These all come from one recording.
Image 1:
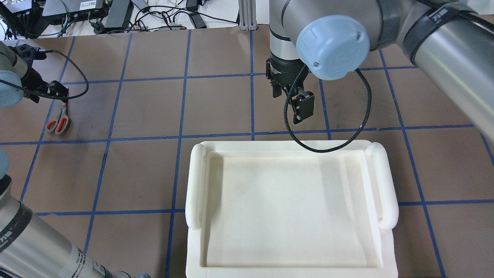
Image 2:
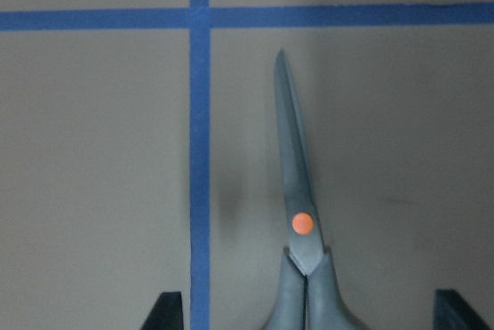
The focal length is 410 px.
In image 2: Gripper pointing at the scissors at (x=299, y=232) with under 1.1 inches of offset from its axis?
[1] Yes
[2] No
1

